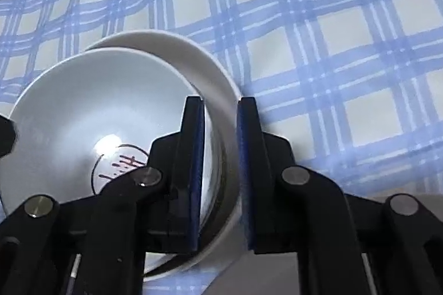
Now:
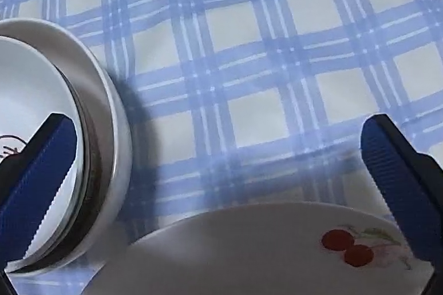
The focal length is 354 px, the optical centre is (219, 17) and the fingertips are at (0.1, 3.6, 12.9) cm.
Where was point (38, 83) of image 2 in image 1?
[161, 92]
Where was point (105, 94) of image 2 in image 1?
[231, 98]
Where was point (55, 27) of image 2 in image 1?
[178, 37]
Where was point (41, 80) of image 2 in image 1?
[167, 88]
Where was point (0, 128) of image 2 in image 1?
[120, 137]
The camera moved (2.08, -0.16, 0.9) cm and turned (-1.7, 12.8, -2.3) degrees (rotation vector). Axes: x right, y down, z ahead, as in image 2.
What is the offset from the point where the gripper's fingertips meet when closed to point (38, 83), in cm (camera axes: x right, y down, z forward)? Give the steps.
In image 1: (161, 92)
Lens distortion: too large to triangulate
Estimated depth ~ 15.6 cm
Right of the camera ~ -8.9 cm
Down from the camera ~ 3.3 cm
Offset = (right, down, depth) - fingertips = (-8.9, 3.3, 15.6) - (0.1, 3.6, 12.9) = (-9.0, -0.3, 2.7) cm
Between the fingers? no
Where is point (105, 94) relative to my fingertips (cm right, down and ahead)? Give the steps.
In image 1: (231, 98)
Lens distortion: too large to triangulate
Estimated depth ~ 15.0 cm
Right of the camera ~ -5.1 cm
Down from the camera ~ 3.4 cm
Offset = (right, down, depth) - fingertips = (-5.1, 3.4, 15.0) - (0.1, 3.6, 12.9) = (-5.2, -0.2, 2.1) cm
Between the fingers? no
